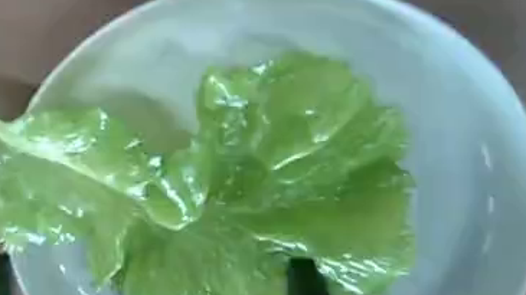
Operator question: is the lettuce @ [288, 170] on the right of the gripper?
yes

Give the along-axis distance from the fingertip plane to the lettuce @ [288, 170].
3.5 centimetres

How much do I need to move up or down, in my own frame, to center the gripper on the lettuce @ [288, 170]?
2.0 centimetres up

